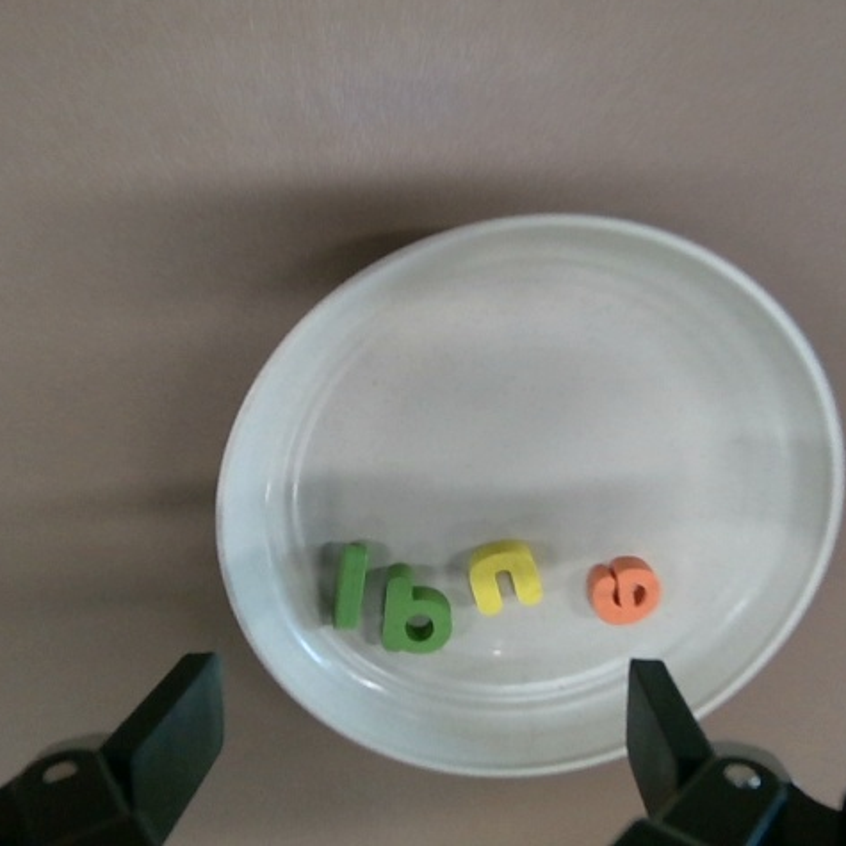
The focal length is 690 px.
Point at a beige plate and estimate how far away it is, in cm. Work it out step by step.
Location: (524, 348)
Endpoints: (244, 634), (815, 354)
Span in pixels = sqrt((815 - 244)^2 + (634 - 354)^2) = 636 px
Actual span: about 19.7 cm
Distance from the camera = focal length * actual span / span in pixels = 690 * 19.7 / 636 = 21.4 cm
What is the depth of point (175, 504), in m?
0.232
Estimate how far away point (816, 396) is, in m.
0.211
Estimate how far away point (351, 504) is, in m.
0.232
